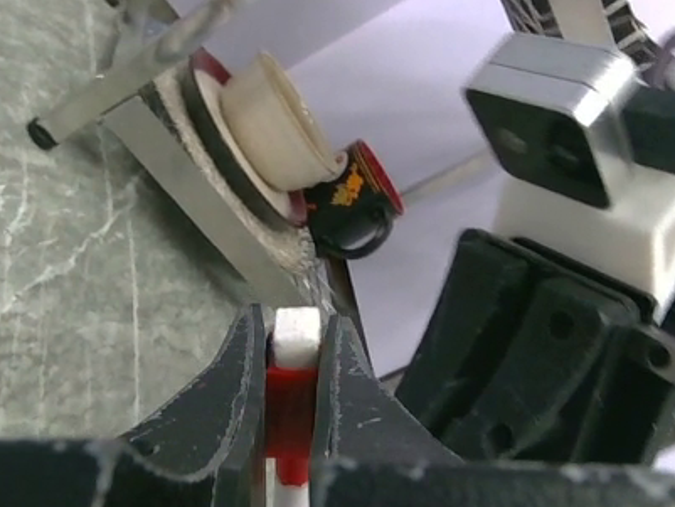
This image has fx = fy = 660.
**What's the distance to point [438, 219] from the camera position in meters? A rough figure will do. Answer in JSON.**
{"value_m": 0.86}

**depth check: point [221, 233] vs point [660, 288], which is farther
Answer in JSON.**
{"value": "point [221, 233]"}

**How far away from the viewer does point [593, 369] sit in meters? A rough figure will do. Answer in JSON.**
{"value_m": 0.17}

